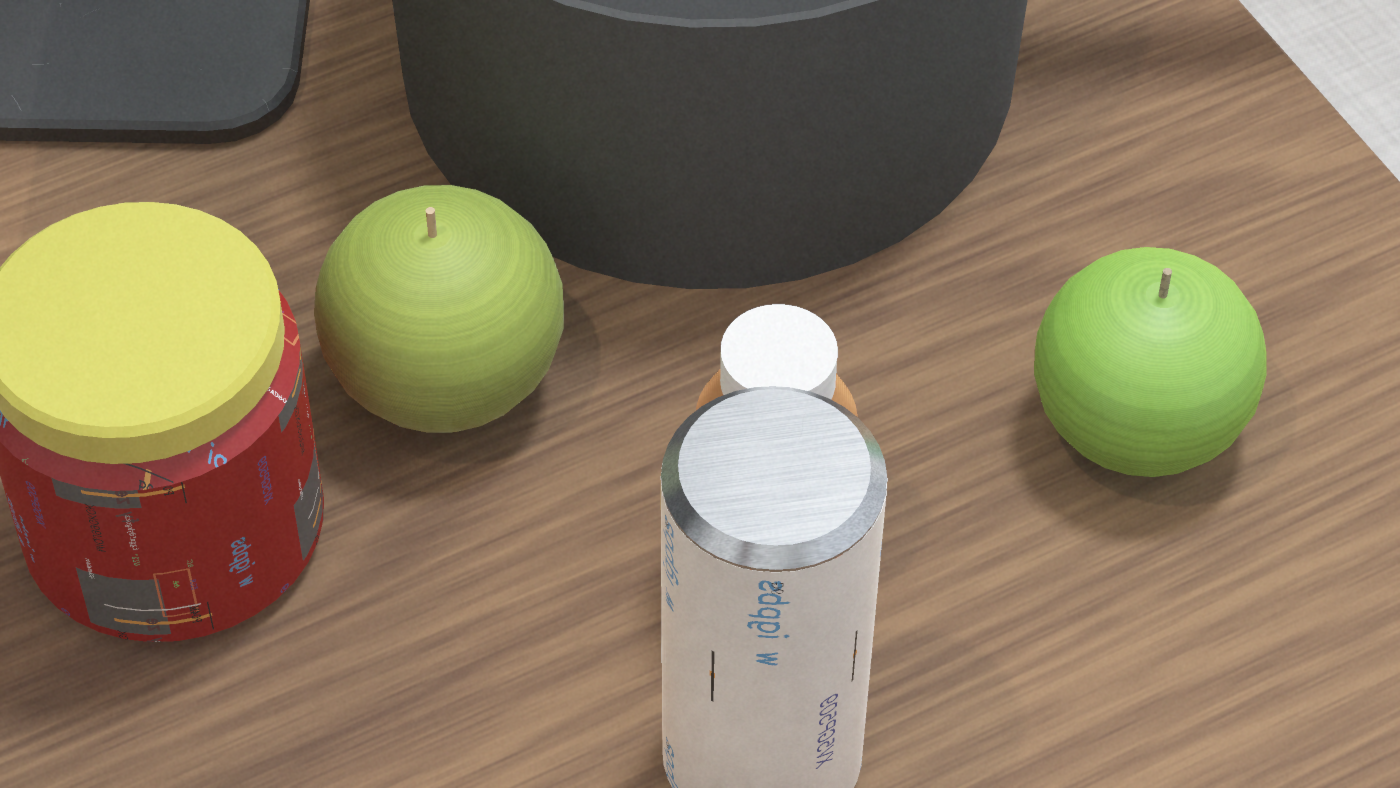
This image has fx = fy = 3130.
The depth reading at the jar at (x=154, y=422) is 78.4 centimeters.
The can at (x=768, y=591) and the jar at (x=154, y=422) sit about 16.8 centimeters from each other.
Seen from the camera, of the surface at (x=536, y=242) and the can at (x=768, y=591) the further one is the surface at (x=536, y=242).
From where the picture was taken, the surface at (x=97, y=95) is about 96.8 centimeters away.
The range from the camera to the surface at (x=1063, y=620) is 86.5 centimeters.
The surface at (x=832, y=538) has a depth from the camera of 72.0 centimeters.
